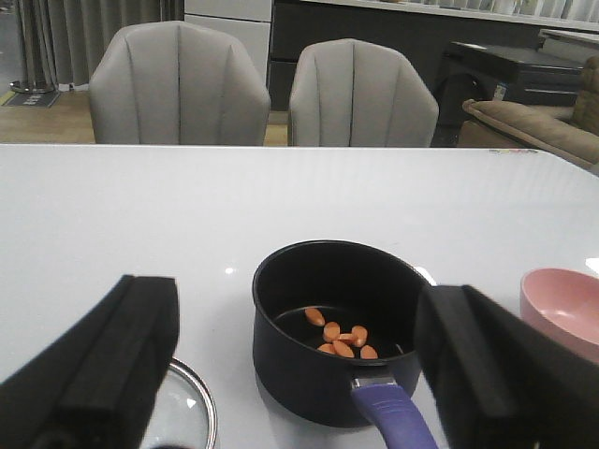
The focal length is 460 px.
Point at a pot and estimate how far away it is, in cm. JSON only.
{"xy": [358, 284], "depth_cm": 47.9}
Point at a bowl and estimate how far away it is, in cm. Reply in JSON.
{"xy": [558, 298], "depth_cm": 53.5}
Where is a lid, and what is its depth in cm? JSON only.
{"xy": [183, 416], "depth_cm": 38.1}
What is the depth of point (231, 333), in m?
0.46
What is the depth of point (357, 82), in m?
1.43
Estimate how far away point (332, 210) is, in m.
0.73
